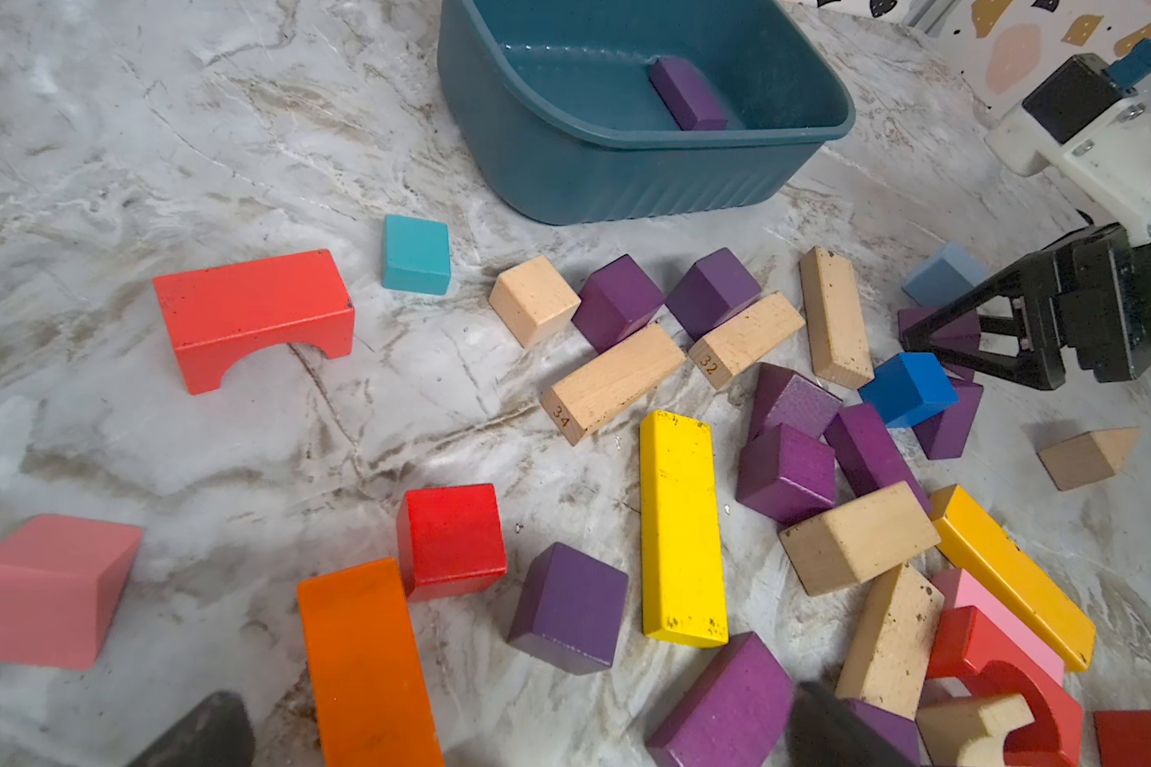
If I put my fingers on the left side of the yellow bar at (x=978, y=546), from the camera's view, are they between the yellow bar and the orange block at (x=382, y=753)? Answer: Yes
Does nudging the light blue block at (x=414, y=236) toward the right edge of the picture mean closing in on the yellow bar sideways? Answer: Yes
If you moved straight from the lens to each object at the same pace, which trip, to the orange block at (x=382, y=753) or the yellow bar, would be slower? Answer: The yellow bar
